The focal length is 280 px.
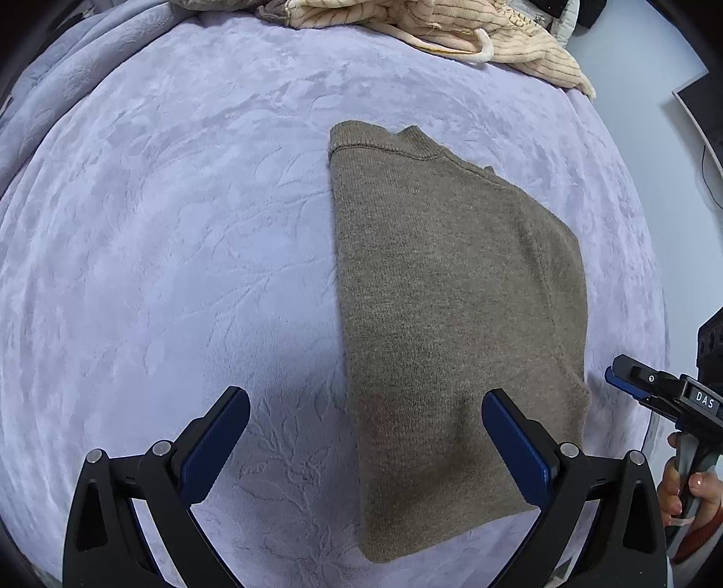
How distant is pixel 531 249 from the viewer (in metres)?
0.181

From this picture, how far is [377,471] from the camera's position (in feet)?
0.432

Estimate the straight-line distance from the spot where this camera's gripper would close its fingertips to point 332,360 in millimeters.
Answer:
42

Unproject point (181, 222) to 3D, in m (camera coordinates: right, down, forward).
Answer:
(-0.132, -0.062, 0.164)

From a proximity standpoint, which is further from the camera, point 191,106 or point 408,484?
point 191,106

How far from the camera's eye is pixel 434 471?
13.6 cm

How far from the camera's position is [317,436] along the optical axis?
0.514ft

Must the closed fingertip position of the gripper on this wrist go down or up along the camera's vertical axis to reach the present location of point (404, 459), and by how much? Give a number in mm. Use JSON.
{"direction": "down", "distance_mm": 47}

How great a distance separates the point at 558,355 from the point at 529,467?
144 millimetres

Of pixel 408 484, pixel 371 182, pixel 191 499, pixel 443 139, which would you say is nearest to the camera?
pixel 191 499

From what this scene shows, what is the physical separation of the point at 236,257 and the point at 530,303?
8.07 inches

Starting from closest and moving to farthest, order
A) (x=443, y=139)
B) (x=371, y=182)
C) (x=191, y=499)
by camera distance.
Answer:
1. (x=191, y=499)
2. (x=371, y=182)
3. (x=443, y=139)

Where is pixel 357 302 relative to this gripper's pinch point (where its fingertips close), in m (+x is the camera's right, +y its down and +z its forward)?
(-0.003, -0.038, 0.019)

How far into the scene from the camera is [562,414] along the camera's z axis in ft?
0.547

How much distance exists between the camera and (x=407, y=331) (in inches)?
5.73

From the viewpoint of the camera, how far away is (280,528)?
0.444 feet

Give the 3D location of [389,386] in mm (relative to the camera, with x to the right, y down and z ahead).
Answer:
(13, 40, 140)

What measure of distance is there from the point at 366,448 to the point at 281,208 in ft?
0.523

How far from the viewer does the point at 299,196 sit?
0.592ft

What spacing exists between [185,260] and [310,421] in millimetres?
136

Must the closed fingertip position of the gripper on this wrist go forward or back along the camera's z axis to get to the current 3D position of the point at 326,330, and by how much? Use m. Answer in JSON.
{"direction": "forward", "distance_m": 0.042}

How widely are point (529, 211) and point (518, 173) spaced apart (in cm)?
8.1

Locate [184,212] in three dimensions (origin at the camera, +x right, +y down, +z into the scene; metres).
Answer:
(-0.131, -0.069, 0.165)

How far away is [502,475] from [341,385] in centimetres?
12.6

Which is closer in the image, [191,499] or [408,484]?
[191,499]

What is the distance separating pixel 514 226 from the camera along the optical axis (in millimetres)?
185

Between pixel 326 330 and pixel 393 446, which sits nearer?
pixel 393 446
